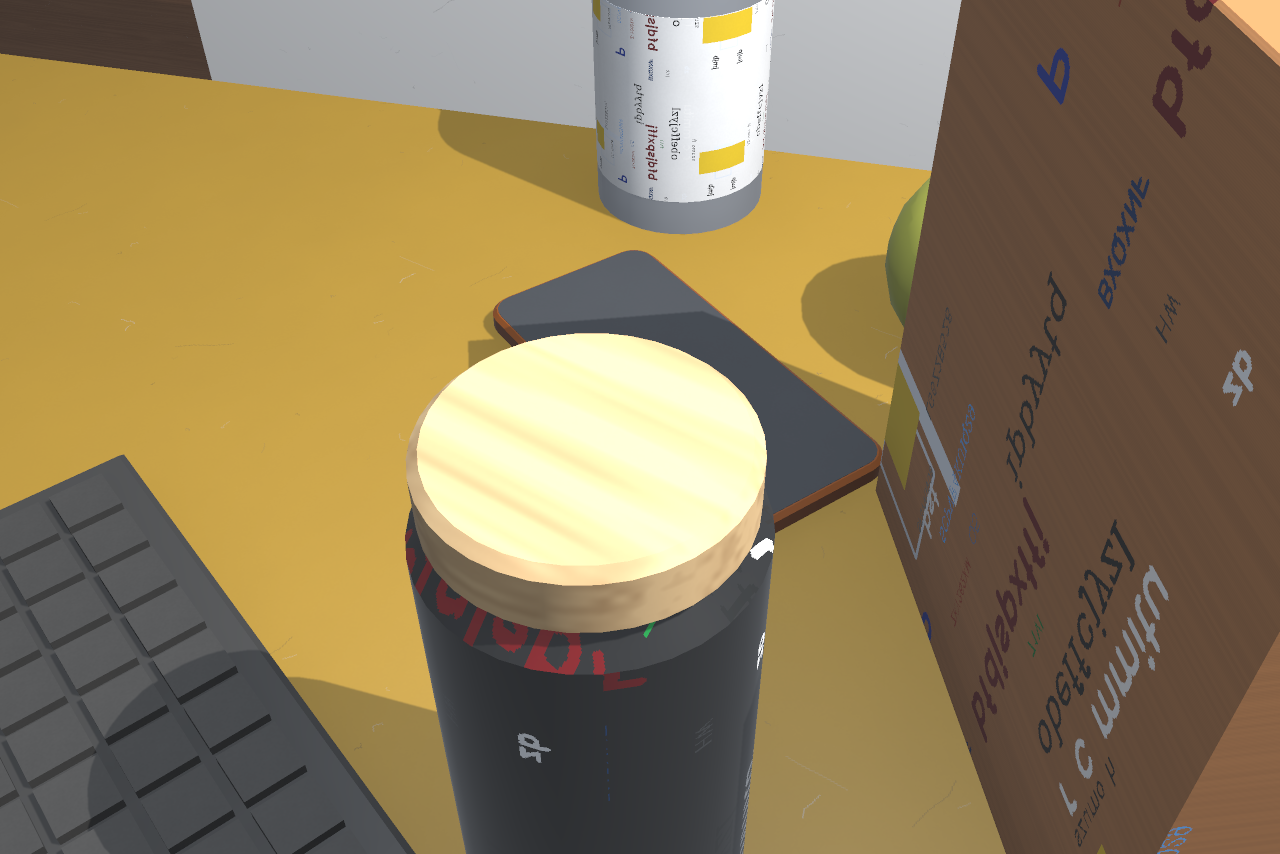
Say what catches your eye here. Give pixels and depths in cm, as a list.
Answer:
- jar (593, 595): 18.0 cm

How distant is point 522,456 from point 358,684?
0.552 feet

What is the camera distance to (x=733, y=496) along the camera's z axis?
7.43 inches

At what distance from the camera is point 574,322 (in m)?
0.443

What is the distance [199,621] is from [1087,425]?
0.761ft

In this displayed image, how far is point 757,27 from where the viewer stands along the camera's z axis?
17.79 inches

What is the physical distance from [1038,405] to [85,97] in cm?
49.8

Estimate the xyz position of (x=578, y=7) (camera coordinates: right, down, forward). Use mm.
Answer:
(-44, -300, 885)

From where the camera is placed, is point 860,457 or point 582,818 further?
point 860,457

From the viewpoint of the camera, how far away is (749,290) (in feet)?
1.542

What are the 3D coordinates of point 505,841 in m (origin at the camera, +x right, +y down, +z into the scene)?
(-0.025, 0.078, 0.233)

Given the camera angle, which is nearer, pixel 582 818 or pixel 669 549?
pixel 669 549

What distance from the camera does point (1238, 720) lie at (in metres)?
0.194

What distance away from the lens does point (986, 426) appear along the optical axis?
0.949ft

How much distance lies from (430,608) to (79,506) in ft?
0.698

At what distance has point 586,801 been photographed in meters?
0.214

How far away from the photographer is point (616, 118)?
0.475 metres
